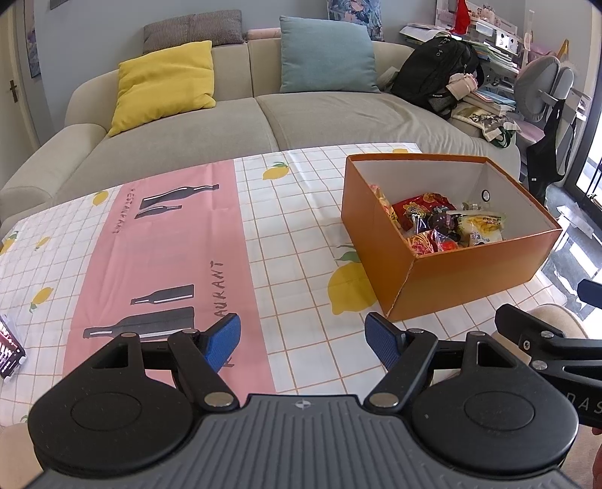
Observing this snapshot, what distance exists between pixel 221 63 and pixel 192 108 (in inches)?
13.44

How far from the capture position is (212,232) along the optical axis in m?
0.442

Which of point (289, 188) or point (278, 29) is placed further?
point (278, 29)

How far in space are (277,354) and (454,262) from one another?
0.214m

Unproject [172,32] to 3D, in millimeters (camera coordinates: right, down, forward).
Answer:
(-604, -1026, 905)

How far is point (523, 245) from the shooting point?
0.274m

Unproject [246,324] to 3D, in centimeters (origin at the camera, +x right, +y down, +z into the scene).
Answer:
(-6.6, 8.7, 32.2)

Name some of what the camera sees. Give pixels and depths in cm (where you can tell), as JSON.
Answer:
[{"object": "pink strip", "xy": [158, 255], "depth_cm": 40.4}, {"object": "orange cardboard box", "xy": [470, 276], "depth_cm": 28.7}, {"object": "dark packet", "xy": [9, 348]}]

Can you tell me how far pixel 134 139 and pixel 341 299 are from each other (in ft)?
2.816

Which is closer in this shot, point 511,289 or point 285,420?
point 285,420

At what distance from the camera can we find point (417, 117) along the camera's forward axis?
85.2 cm

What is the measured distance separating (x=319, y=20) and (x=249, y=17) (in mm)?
367

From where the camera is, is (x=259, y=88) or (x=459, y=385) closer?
(x=459, y=385)

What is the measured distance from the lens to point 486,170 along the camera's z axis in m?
0.429

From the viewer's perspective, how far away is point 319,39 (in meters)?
0.978

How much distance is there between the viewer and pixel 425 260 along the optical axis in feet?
0.803

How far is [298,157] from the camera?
0.630 m

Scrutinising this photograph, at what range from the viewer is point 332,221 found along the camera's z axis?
45.7 centimetres
